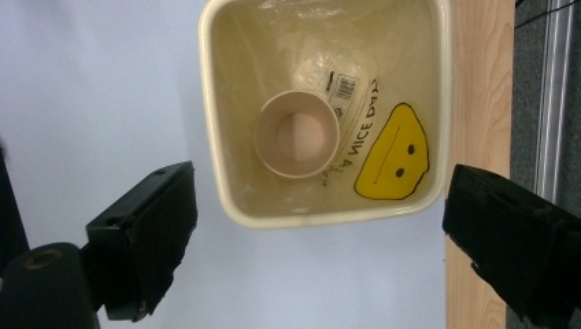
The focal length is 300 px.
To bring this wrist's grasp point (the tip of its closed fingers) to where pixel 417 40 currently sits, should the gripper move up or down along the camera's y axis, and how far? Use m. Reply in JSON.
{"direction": "up", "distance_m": 0.096}

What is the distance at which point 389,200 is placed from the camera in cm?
22.0

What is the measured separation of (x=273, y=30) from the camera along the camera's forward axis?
9.69 inches

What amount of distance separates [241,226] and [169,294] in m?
0.127

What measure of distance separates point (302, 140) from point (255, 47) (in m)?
0.116

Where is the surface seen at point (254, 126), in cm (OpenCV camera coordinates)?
(-3.1, -3.2, 25.5)

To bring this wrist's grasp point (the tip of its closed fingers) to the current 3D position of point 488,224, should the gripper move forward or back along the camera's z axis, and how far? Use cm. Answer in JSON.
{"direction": "back", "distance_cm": 3.7}

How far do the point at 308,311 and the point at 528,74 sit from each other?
1.190 m

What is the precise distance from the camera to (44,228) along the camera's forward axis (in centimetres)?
34.5

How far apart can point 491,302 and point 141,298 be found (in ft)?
1.570

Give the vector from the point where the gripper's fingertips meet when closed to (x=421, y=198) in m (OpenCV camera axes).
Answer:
(0.083, 0.017, 0.095)

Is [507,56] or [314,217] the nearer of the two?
[314,217]

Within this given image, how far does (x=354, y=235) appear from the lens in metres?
0.362

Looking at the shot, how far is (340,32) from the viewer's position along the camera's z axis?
0.276m

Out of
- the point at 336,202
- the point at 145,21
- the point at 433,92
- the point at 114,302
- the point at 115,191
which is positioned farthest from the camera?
the point at 115,191

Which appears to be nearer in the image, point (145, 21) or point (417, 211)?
point (417, 211)

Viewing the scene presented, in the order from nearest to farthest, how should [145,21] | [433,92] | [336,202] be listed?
1. [433,92]
2. [336,202]
3. [145,21]

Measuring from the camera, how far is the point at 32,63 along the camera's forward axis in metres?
0.313

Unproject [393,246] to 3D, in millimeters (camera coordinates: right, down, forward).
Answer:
(128, 101, 367)

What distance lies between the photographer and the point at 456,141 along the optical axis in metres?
0.372

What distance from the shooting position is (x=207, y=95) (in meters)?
0.187

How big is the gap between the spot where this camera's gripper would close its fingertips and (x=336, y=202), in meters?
0.120

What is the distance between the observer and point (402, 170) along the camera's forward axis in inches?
9.40

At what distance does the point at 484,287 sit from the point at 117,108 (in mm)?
510

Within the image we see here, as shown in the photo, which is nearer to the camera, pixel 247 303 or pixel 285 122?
pixel 285 122

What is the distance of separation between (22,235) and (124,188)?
13.5 cm

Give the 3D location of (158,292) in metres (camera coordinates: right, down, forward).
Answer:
(-0.032, 0.031, 0.071)
